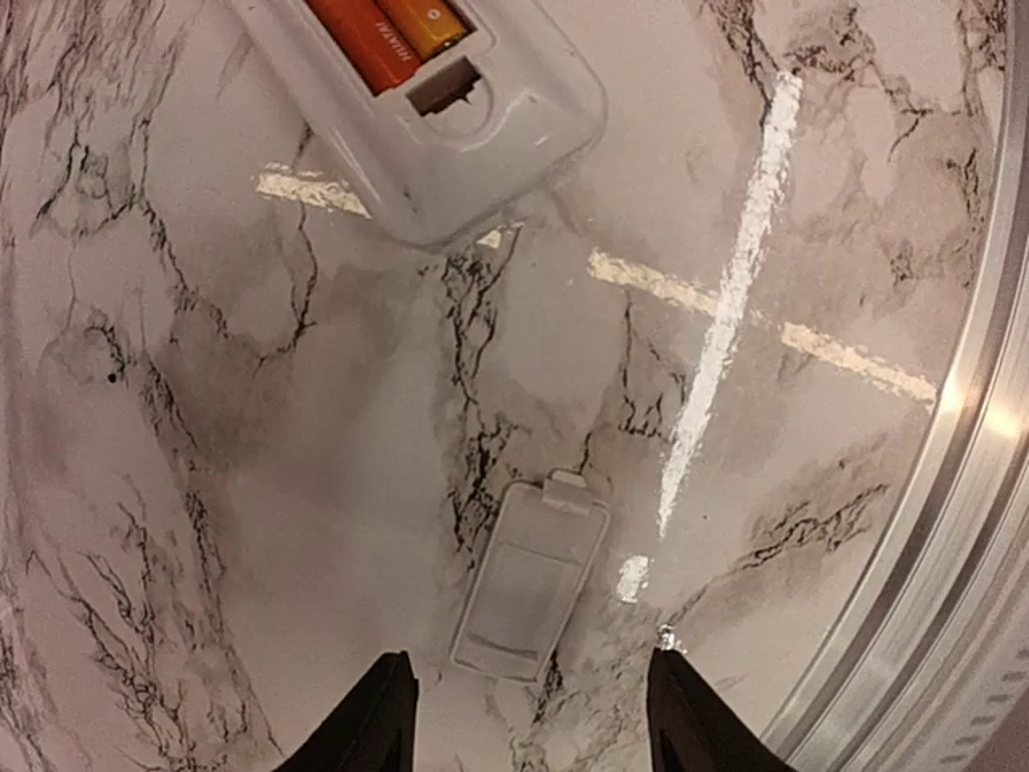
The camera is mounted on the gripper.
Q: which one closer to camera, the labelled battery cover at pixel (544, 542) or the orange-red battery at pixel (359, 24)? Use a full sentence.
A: Comparing the labelled battery cover at pixel (544, 542) and the orange-red battery at pixel (359, 24), the smaller distance from the camera belongs to the orange-red battery.
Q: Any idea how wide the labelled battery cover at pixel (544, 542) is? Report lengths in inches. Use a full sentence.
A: The true width of the labelled battery cover at pixel (544, 542) is 1.0 in.
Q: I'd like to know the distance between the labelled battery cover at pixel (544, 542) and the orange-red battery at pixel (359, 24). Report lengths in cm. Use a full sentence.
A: A straight line from the labelled battery cover at pixel (544, 542) to the orange-red battery at pixel (359, 24) would be 11.4 cm long.
